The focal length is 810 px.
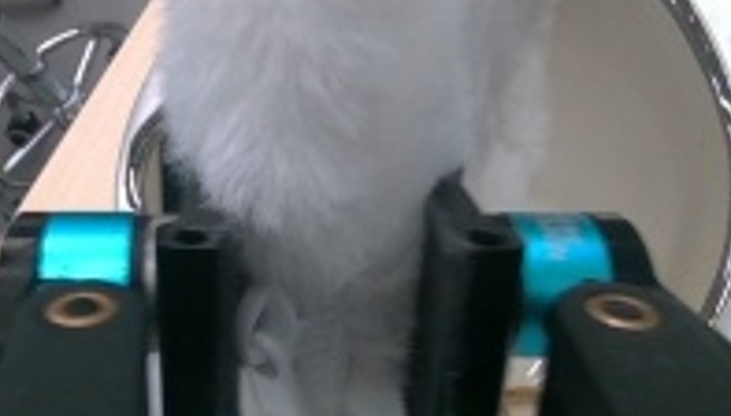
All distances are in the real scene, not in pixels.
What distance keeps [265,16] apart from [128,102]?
30.0 centimetres

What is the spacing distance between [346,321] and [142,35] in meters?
0.34

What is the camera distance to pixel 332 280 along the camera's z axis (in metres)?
0.10

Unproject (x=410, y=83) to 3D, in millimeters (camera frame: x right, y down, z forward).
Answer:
(5, -14, 92)

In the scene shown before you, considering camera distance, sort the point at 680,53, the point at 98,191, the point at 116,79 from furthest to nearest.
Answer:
the point at 116,79
the point at 98,191
the point at 680,53

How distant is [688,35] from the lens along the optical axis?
0.17 meters

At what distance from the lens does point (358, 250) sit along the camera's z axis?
0.09m

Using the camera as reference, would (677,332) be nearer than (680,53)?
Yes

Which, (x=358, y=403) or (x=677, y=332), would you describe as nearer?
(x=677, y=332)

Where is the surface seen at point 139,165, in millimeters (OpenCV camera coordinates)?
(-48, -9, 167)

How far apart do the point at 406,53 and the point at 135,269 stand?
0.04 m

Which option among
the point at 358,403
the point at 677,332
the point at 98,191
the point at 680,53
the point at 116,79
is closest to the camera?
the point at 677,332

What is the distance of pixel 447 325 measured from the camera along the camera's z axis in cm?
8.7

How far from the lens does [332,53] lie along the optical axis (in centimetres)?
8.8

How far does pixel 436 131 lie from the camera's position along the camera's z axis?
95 mm

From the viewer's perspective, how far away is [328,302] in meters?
0.10

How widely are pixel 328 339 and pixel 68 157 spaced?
30.4cm

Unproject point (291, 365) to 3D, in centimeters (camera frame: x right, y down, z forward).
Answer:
(-0.9, 1.9, 9.9)

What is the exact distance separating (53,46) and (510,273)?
1405 mm

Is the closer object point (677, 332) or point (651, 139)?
point (677, 332)

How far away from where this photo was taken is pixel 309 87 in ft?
0.29

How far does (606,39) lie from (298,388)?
12.2 cm

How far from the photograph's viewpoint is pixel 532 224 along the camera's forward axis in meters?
0.10
